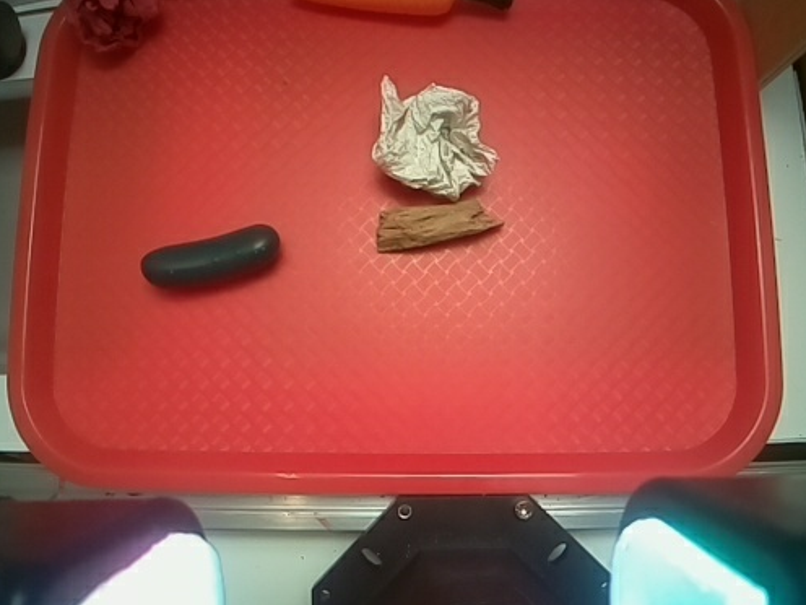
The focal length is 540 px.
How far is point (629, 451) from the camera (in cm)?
28.2
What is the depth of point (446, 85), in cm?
29.9
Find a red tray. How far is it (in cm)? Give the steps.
Location: (392, 407)
Endpoints: (20, 222), (769, 222)
Apparent size = 769 - 20 = 749 px
Physical size: about 41.0 cm
Distance = focal length * physical size / apparent size = 540 * 41.0 / 749 = 29.6 cm
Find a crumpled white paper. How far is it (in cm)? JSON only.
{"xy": [433, 139], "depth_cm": 27.3}
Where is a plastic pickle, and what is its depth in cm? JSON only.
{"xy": [210, 256], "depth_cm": 27.6}
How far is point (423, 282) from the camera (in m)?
0.289
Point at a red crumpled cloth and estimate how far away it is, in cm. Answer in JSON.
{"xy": [111, 8], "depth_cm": 28.4}
